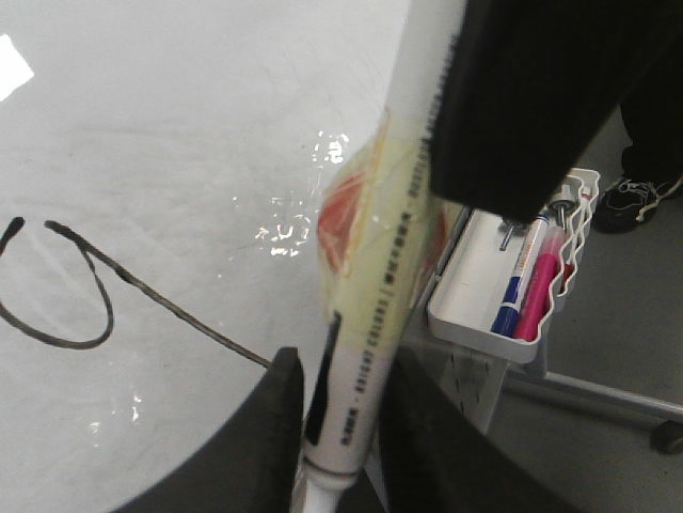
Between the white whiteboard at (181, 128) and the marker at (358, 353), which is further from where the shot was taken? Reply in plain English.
In terms of distance to the camera, between the marker at (358, 353) and the white whiteboard at (181, 128) the larger belongs to the white whiteboard.
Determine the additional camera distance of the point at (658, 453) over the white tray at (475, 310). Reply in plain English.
With the white tray at (475, 310) set to zero depth, the point at (658, 453) sits at 22.2 inches.
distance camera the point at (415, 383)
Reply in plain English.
From where the picture was taken, the point at (415, 383) is about 3.8 inches away.
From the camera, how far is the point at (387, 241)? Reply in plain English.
Relative to the camera, the point at (387, 241) sits at a depth of 3.9 inches.
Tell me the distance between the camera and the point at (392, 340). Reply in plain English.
The distance between the lens and the point at (392, 340) is 4.0 inches.
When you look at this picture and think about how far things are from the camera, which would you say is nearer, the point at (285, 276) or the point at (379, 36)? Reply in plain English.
Between the point at (285, 276) and the point at (379, 36), the one closer to the camera is the point at (285, 276).
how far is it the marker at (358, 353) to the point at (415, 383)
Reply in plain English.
Measured in 3D, the distance from the marker at (358, 353) to the point at (415, 383) is 0.5 inches.
